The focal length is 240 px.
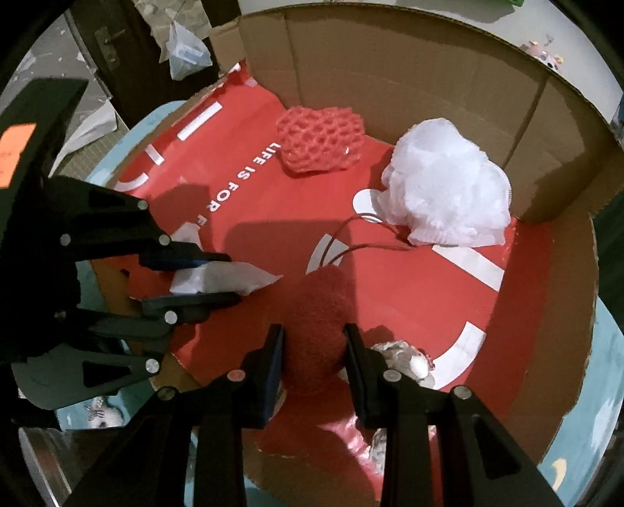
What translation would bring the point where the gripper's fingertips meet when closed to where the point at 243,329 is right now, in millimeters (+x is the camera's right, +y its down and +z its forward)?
(-47, 2, 20)

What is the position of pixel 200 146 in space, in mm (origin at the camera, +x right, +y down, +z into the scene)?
(-114, -127, 200)

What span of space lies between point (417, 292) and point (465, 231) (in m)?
0.052

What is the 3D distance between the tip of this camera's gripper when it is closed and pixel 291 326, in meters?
0.022

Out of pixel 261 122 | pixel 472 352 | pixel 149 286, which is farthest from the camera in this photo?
pixel 261 122

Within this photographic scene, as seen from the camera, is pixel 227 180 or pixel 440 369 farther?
pixel 227 180

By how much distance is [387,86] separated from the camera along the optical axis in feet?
0.478

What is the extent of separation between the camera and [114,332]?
8.0 centimetres

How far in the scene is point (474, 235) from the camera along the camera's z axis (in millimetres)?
120

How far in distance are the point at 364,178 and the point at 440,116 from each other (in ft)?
0.284

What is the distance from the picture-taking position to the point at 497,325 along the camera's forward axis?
129 millimetres

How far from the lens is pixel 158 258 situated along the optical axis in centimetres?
11.5

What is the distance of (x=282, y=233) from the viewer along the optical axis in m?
0.174

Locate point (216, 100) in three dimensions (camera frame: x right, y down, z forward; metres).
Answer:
(-0.105, -0.185, 0.197)

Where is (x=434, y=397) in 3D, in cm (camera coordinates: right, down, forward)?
(4.3, 4.5, 6.8)

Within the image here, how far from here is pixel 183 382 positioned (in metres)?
0.123

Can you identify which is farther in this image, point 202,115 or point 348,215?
point 202,115

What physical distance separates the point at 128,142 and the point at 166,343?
448 mm

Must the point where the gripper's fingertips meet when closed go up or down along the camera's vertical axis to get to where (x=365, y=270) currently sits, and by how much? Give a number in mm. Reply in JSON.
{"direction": "up", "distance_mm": 37}

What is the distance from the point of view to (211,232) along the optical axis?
18.3 centimetres

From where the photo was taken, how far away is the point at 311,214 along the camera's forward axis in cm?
17.7

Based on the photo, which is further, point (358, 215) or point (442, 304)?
point (358, 215)

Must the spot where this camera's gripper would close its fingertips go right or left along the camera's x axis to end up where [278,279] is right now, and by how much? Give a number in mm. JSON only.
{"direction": "left", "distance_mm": 24}

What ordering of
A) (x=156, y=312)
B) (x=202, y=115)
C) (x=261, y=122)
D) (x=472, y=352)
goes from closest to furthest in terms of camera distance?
(x=156, y=312) < (x=472, y=352) < (x=202, y=115) < (x=261, y=122)

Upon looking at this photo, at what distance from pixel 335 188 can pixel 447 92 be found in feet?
0.402

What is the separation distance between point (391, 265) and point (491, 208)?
7.8 centimetres

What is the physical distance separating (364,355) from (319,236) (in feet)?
0.325
